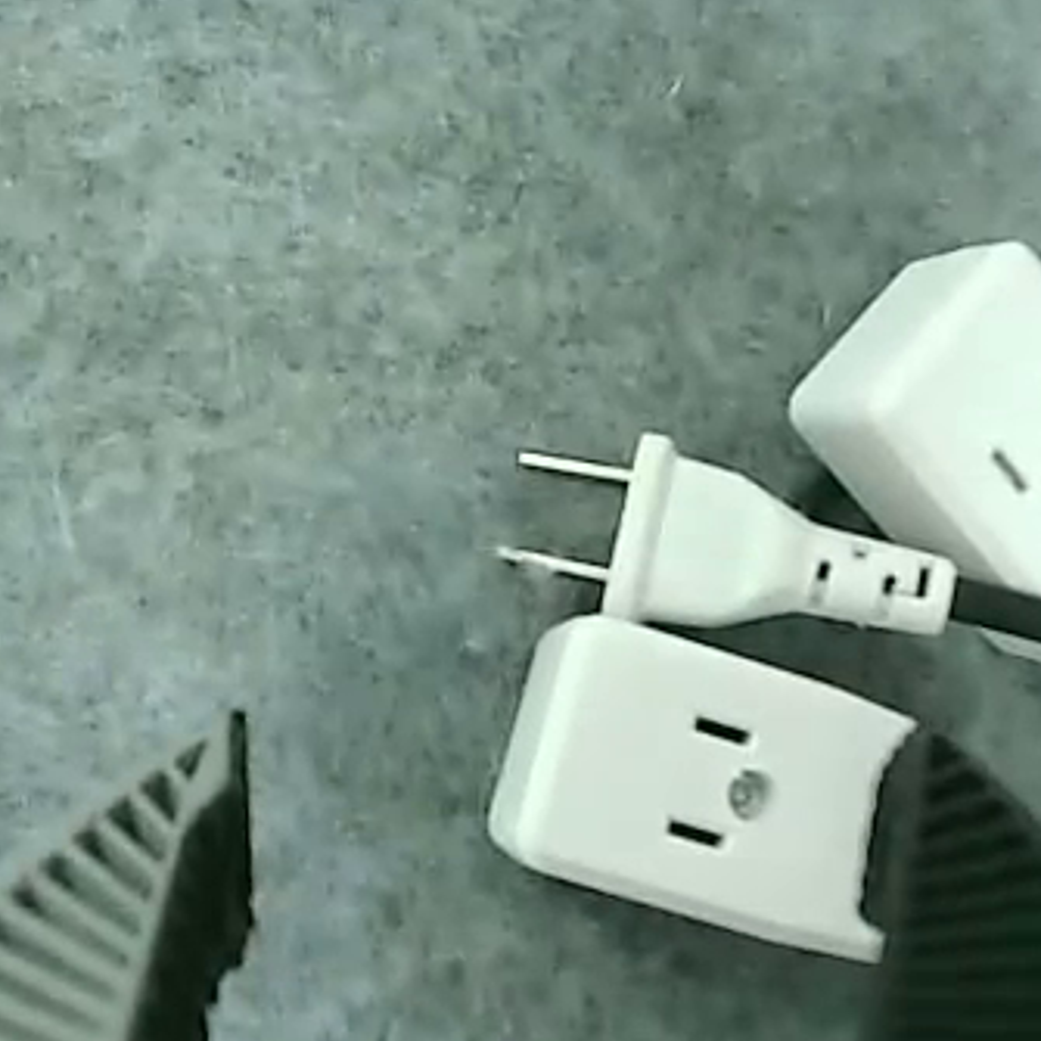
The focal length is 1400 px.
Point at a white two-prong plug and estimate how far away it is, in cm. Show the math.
Location: (710, 554)
Opposite edges: (695, 625), (756, 485)
Apparent size = sqrt((756 - 695)^2 + (625 - 485)^2) = 153 px
Physical size: about 1.8 cm
Distance = focal length * physical size / apparent size = 1400 * 1.8 / 153 = 16.5 cm
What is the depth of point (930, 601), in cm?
16.2
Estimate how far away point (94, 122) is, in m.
0.185
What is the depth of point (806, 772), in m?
0.161
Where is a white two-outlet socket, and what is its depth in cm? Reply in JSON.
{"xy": [974, 408], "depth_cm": 16.3}
